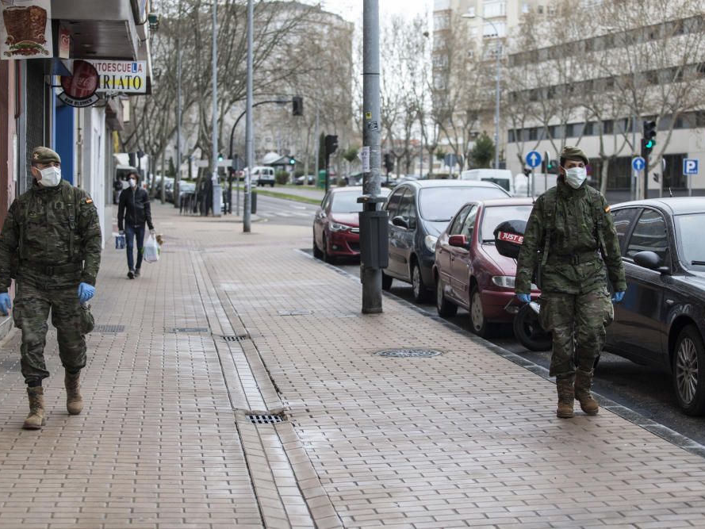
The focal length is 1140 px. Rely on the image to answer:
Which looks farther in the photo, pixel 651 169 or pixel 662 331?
pixel 651 169

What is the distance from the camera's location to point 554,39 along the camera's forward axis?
215ft

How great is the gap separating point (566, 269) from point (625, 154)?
65442mm

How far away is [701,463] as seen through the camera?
21.8ft

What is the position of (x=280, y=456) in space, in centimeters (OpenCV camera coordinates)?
(-44, 117, 694)

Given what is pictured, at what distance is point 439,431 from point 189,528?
2.61m

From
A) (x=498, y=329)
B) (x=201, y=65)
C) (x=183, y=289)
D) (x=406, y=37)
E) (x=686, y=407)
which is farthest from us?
(x=406, y=37)

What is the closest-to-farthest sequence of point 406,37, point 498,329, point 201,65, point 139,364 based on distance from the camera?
point 139,364 → point 498,329 → point 201,65 → point 406,37

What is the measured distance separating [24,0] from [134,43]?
5242mm

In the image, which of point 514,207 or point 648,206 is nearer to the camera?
point 648,206

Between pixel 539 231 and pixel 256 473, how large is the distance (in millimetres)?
2752

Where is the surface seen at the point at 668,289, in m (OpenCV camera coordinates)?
(2.37, 0.19, 8.55)

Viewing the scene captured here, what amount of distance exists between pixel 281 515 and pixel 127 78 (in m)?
17.5

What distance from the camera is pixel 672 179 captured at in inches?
2609

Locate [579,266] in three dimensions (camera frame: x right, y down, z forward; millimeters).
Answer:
(1543, 16, 7768)

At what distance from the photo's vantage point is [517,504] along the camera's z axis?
5.76 m

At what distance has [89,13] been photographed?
12236 millimetres

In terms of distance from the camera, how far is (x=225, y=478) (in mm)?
6210

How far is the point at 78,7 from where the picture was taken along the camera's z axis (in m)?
12.1

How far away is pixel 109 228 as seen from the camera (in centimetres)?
3084

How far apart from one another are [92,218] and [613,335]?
14.8ft

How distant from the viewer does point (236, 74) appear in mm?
52495

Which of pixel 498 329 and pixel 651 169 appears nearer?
pixel 498 329
